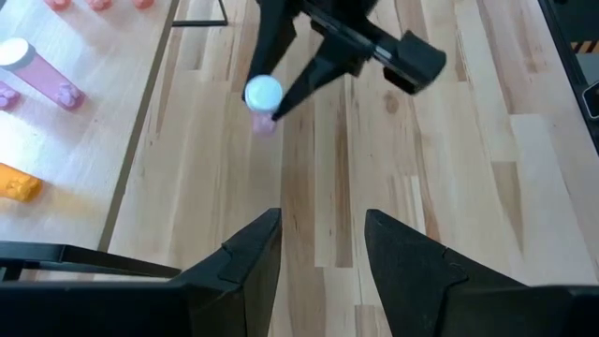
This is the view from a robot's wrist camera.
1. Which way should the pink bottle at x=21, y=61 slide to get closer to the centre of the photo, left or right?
right
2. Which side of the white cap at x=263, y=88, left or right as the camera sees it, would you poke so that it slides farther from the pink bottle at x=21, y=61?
left
